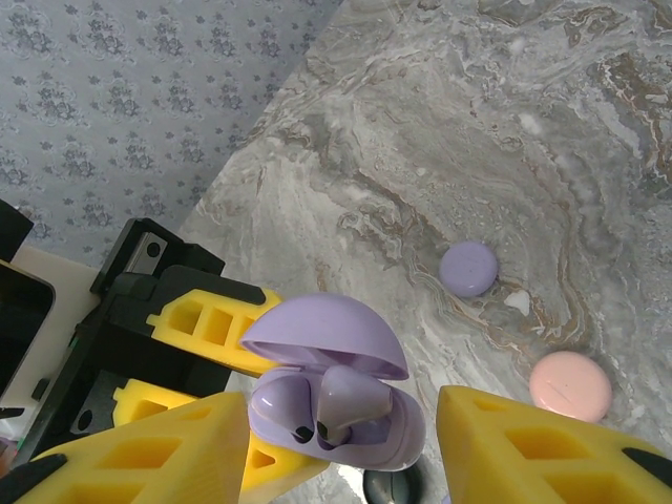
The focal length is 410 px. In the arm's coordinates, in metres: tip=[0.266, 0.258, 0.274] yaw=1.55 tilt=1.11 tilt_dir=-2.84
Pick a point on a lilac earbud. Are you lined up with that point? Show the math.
Lilac earbud: at (353, 398)
Going straight down, the gripper lands at: (342, 407)
Error right in the picture ≈ 0.004 m
Error up in the picture ≈ 0.000 m
Picture right, in the arm's axes = (cos(yaw), sin(yaw)) = (cos(1.55), sin(1.55)) = (0.021, 1.000)
Picture up, in the arm's axes = (-sin(yaw), cos(yaw)) = (-1.000, 0.021)
Move = error right × picture right + error up × picture up = 0.004 × (0.021, 1.000) + 0.000 × (-1.000, 0.021) = (0.000, 0.004) m
Goal = tip + move = (0.266, 0.258) + (0.000, 0.004) = (0.266, 0.262) m
Length of the move = √(0.000² + 0.004²) = 0.004 m
Lined up (within 0.02 m)? 0.004 < 0.02, so yes
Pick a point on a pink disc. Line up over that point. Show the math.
Pink disc: at (570, 385)
Going straight down, the gripper lands at: (342, 407)
Error right in the picture ≈ 0.033 m
Error up in the picture ≈ 0.048 m
Picture right, in the arm's axes = (cos(yaw), sin(yaw)) = (cos(1.55), sin(1.55)) = (0.021, 1.000)
Picture up, in the arm's axes = (-sin(yaw), cos(yaw)) = (-1.000, 0.021)
Move = error right × picture right + error up × picture up = 0.033 × (0.021, 1.000) + 0.048 × (-1.000, 0.021) = (-0.047, 0.034) m
Goal = tip + move = (0.266, 0.258) + (-0.047, 0.034) = (0.219, 0.292) m
Length of the move = √((-0.047)² + 0.034²) = 0.058 m
Lined up to begin with (within 0.02 m)? 0.058 ≥ 0.02, so no
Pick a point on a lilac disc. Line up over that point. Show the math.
Lilac disc: at (467, 272)
Going straight down, the gripper lands at: (342, 407)
Error right in the picture ≈ -0.019 m (as if seen from straight overhead; perspective puts the point's pixel right of the landing spot)
Error up in the picture ≈ 0.149 m
Picture right, in the arm's axes = (cos(yaw), sin(yaw)) = (cos(1.55), sin(1.55)) = (0.021, 1.000)
Picture up, in the arm's axes = (-sin(yaw), cos(yaw)) = (-1.000, 0.021)
Move = error right × picture right + error up × picture up = -0.019 × (0.021, 1.000) + 0.149 × (-1.000, 0.021) = (-0.149, -0.016) m
Goal = tip + move = (0.266, 0.258) + (-0.149, -0.016) = (0.117, 0.242) m
Length of the move = √((-0.149)² + (-0.016)²) = 0.150 m
Lined up to begin with (within 0.02 m)? 0.150 ≥ 0.02, so no
